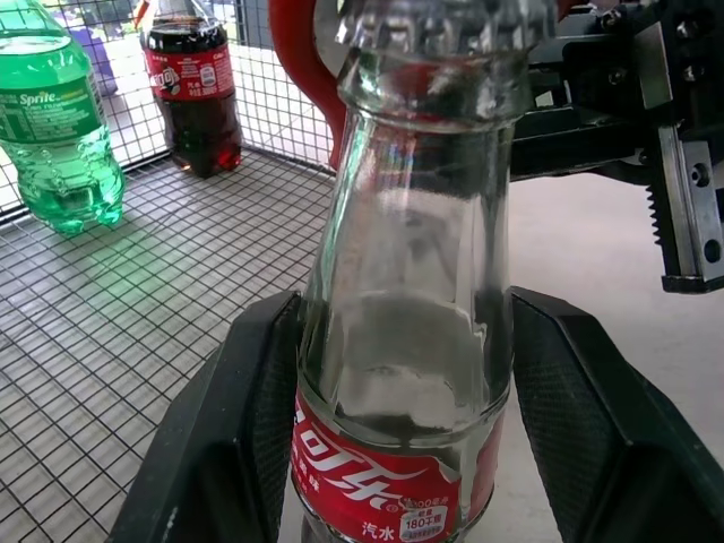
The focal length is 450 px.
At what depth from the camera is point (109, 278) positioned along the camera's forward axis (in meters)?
0.267

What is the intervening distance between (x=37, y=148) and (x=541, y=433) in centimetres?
28.6

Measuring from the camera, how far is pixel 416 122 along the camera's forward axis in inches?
2.79

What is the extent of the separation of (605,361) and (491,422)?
0.090ft

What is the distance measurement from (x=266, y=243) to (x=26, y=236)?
0.519 ft

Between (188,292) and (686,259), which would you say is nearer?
(686,259)

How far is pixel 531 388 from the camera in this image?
90 millimetres

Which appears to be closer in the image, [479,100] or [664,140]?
[479,100]

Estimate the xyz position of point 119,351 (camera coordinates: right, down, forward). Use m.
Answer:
(-0.122, 0.040, 0.224)

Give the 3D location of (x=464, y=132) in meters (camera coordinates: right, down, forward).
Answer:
(0.017, -0.022, 0.072)

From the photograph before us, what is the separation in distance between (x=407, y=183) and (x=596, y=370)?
4.2 centimetres

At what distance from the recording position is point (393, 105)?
71mm

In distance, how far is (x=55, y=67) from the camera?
0.766 ft

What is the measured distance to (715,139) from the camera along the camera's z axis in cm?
10.8

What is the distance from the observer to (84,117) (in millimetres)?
252

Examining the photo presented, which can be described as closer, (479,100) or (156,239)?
(479,100)

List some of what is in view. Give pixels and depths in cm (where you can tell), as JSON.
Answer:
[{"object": "glass bottle", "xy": [413, 284]}, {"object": "green bottle", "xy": [57, 126], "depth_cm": 24.3}]

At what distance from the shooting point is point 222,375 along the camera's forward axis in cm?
7.0
